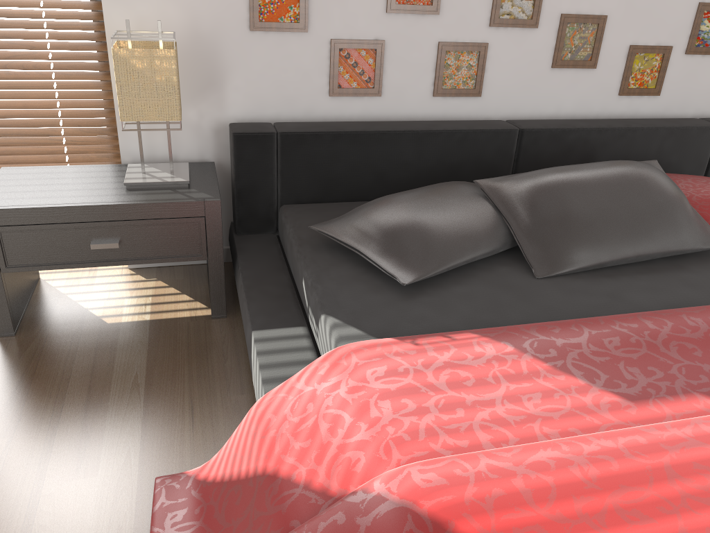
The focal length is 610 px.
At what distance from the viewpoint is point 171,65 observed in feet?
5.98

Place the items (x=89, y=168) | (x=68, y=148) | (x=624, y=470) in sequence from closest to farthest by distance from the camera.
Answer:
(x=624, y=470), (x=89, y=168), (x=68, y=148)

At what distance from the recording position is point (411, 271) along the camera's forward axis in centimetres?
167

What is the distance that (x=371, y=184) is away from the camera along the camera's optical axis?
7.46 feet

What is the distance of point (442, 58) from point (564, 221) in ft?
2.82

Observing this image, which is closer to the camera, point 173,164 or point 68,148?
point 173,164

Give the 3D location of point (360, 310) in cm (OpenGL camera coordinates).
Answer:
(1, -11, -156)

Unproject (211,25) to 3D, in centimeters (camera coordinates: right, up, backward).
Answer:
(-48, 81, -207)

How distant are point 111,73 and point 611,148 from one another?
1897 millimetres

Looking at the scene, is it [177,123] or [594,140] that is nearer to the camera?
[177,123]

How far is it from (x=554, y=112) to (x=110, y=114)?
5.83 feet

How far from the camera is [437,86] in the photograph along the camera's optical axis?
7.73 feet

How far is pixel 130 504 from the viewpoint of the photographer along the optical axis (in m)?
1.36

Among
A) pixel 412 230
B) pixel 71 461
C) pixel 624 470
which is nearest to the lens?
pixel 624 470

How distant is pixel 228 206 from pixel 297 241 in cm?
56

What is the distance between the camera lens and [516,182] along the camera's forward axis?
1.95 metres

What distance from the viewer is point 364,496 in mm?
1005

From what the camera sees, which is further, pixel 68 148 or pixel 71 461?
pixel 68 148

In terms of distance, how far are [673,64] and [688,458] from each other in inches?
81.2

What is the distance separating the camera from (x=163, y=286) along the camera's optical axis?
88.8 inches

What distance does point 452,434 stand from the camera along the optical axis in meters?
1.13

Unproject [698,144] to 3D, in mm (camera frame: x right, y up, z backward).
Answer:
(1432, 510, -2562)

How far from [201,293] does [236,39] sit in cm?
89
